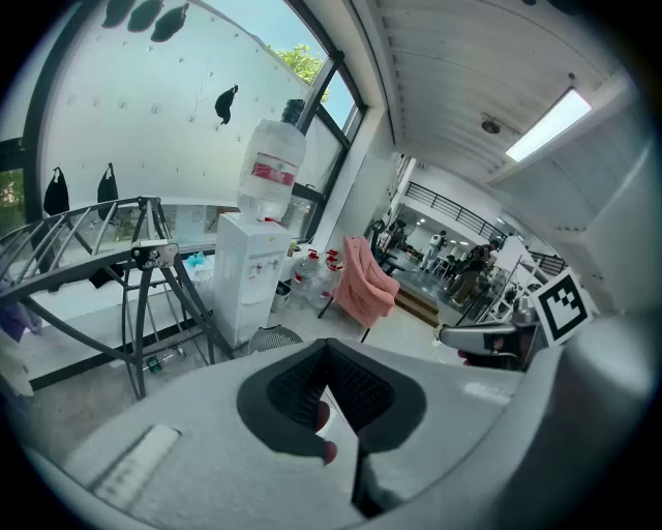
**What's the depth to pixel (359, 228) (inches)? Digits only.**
74.2

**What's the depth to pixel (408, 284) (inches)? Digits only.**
118.3

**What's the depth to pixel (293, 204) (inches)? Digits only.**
67.2

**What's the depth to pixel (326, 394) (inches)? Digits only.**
32.1

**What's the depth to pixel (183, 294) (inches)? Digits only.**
11.3

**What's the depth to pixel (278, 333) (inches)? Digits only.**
34.7

